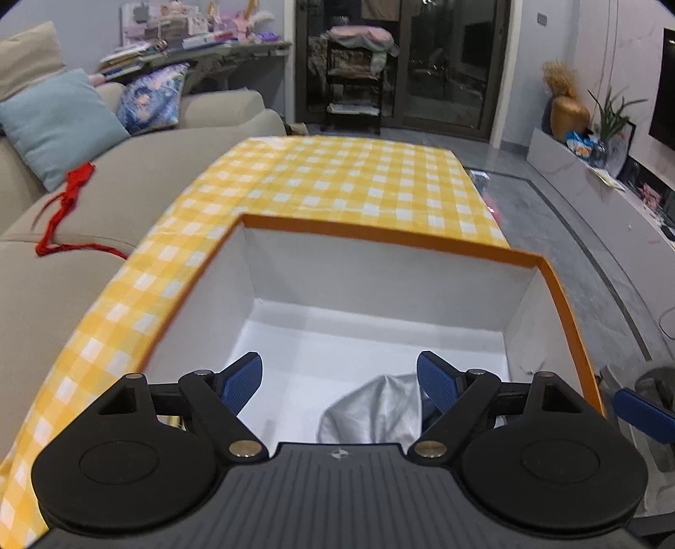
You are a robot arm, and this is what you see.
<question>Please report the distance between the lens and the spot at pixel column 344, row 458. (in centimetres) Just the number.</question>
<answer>5.8</answer>
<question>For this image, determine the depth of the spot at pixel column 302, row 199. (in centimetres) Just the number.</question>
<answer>54.4</answer>
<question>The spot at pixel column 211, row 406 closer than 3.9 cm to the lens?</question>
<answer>No.</answer>
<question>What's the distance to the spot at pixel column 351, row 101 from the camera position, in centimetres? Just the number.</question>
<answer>227.3</answer>
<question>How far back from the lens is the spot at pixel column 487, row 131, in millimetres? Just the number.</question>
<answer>2293</answer>
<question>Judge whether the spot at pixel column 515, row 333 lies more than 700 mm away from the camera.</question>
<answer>No.</answer>
